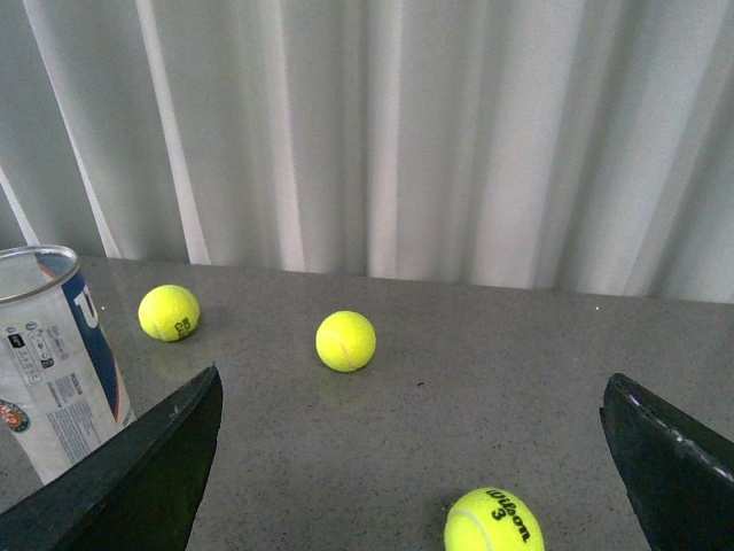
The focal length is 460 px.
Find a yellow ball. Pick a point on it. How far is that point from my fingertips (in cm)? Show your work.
Where the fingertips would meet: pixel (403, 383), depth ≈ 10.0 cm
Yellow ball: pixel (487, 521), depth ≈ 31.0 cm
Forward = object depth - fingertip depth = 31.0 - 10.0 = 21.0 cm
Right of the fingertips ≈ 7.5 cm
Down from the fingertips ≈ 14.2 cm
Distance = √(forward² + right² + down²) = √(21.0² + 7.5² + 14.2²) = 26.4 cm
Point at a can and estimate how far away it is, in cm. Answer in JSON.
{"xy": [64, 402], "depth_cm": 31.0}
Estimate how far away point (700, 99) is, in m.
0.541
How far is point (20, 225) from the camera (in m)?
0.752
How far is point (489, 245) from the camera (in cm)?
68.6
